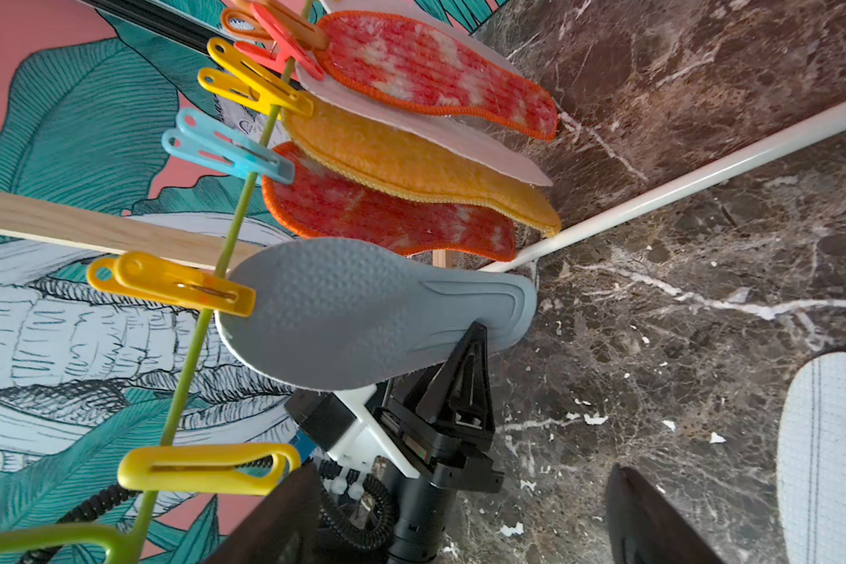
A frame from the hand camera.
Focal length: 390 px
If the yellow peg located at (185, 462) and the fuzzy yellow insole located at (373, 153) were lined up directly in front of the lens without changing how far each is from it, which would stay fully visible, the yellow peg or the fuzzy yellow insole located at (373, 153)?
the yellow peg

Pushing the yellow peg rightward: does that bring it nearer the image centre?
yes

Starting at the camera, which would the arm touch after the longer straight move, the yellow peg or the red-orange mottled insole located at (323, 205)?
the red-orange mottled insole

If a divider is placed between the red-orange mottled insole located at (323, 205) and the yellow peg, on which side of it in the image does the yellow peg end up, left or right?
left

